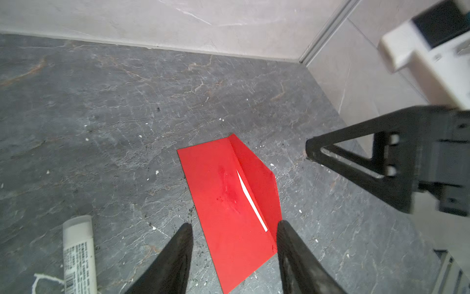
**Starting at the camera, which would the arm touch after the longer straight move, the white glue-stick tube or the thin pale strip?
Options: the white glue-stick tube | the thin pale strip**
the thin pale strip

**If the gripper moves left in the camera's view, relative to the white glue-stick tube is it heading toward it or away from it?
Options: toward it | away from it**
toward it

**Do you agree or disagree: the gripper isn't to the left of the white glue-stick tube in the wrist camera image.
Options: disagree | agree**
agree

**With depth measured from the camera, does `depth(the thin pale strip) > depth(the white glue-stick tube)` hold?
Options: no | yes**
yes

